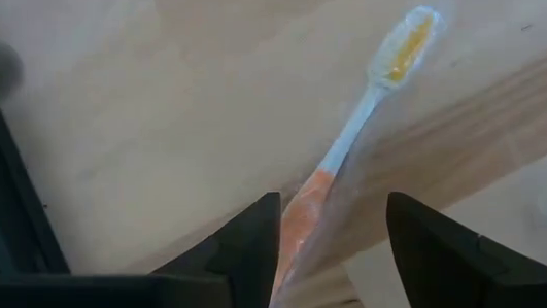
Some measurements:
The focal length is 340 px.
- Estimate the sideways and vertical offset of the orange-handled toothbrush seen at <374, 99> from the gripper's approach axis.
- 13 mm right; 29 mm up
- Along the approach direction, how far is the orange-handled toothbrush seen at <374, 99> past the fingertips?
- About 21 mm
